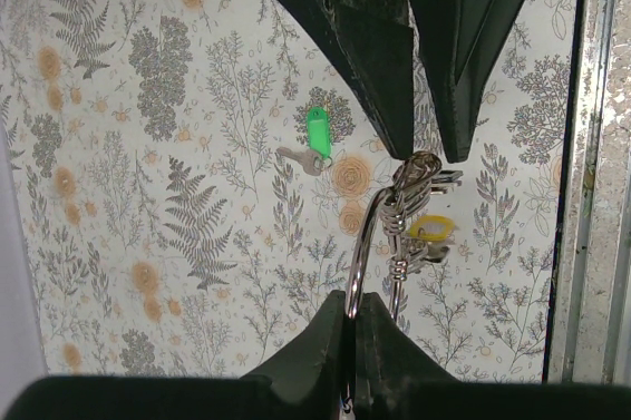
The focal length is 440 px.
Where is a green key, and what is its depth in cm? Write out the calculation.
Location: (318, 120)
Endpoints: (316, 107), (321, 156)
Size in the image = √((321 - 316)² + (156 - 107)²) = 49 px
Actual size ≈ 4.5 cm
Depth = focal length × actual size / size in the image = 440 × 4.5 / 49 = 40.4 cm
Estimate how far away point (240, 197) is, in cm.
46.1
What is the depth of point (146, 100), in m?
0.483
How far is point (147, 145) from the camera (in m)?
0.496
